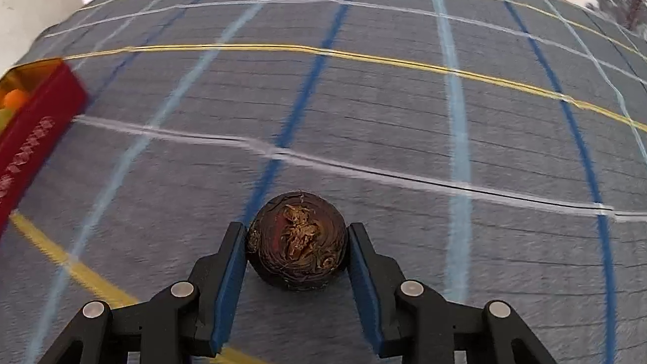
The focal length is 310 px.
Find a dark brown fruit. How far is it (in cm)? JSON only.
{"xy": [298, 233], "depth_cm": 10.1}
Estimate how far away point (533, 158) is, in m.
0.15
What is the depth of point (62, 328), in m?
0.11
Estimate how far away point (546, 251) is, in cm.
11.0
